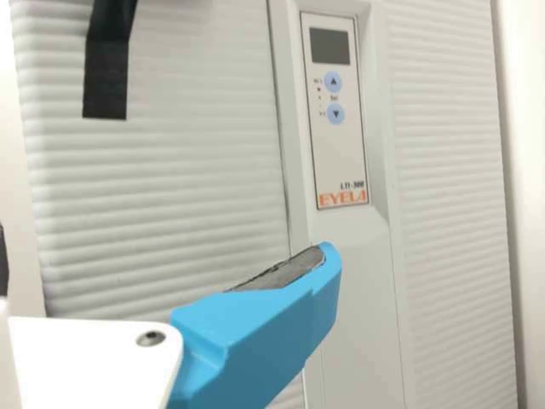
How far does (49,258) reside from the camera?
0.14 meters

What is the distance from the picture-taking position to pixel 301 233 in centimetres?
18.3

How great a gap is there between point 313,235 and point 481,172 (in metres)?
0.12

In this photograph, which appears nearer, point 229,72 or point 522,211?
point 229,72

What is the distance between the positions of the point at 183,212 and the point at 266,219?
0.04 metres

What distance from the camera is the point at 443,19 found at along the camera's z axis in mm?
212

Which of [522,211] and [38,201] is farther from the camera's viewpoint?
[522,211]

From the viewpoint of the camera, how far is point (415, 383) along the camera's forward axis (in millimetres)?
209

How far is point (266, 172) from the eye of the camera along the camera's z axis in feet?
0.58

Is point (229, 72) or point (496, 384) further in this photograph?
point (496, 384)

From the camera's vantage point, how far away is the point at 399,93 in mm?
204

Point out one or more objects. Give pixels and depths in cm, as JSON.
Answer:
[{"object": "control panel", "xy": [341, 153], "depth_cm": 19.3}, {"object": "incubator door", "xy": [163, 196], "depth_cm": 15.7}]

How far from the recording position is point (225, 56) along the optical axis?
0.17m

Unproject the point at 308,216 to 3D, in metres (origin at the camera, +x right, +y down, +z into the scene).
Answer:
(0.018, 0.006, 0.187)

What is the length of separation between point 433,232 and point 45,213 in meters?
0.19

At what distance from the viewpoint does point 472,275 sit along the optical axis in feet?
0.74

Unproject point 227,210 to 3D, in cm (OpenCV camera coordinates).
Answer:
(-2.0, 0.3, 16.8)
